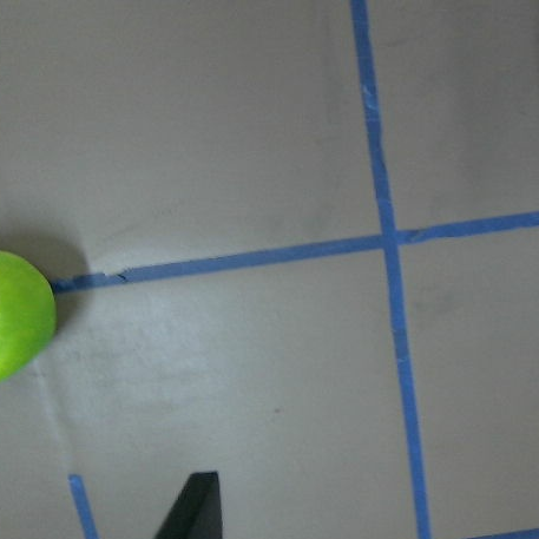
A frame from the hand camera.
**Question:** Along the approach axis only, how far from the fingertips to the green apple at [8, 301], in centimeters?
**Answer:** That'd be 16.1 cm.

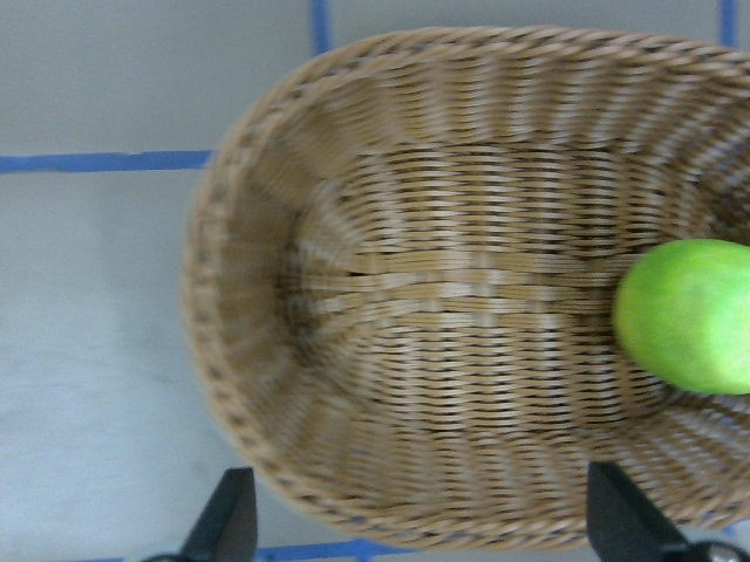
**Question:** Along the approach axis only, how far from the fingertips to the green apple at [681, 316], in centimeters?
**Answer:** That'd be 10.4 cm.

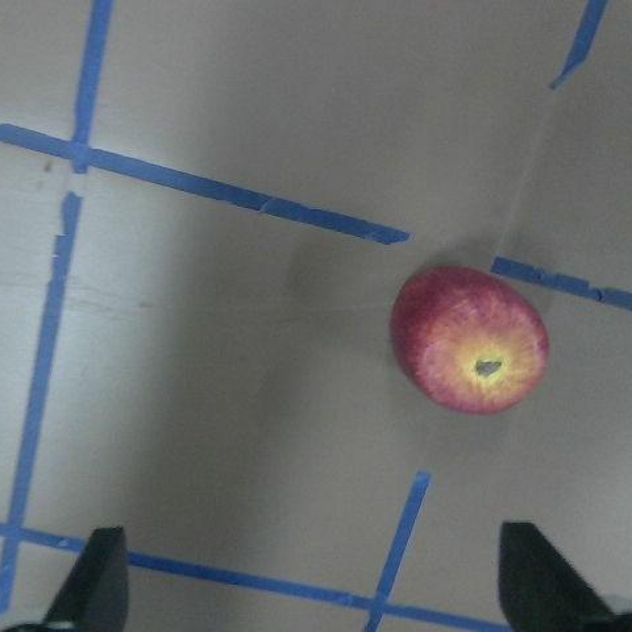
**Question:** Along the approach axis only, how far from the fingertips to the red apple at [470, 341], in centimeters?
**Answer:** That'd be 14.2 cm.

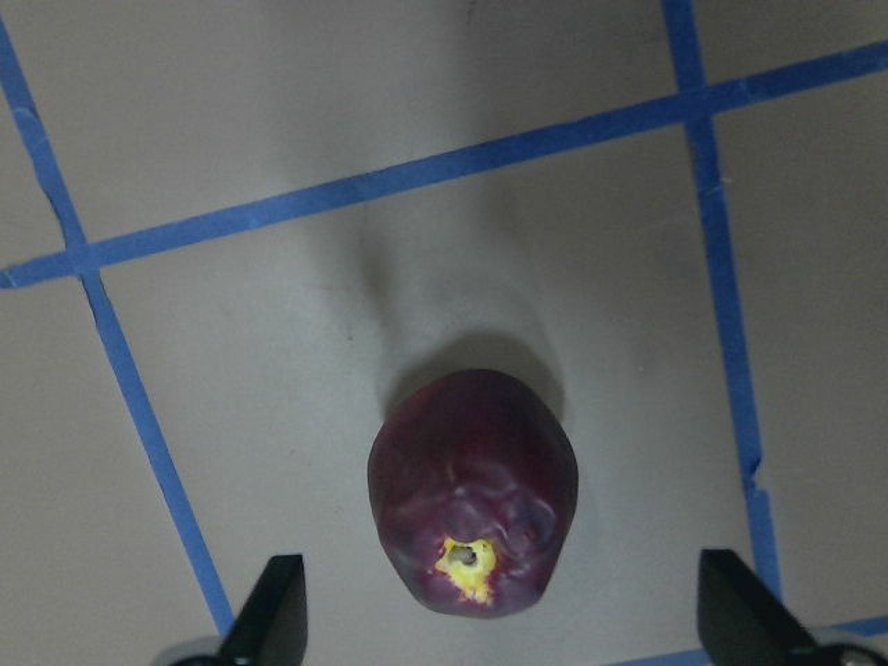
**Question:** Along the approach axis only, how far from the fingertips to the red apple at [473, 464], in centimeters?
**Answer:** That'd be 4.1 cm.

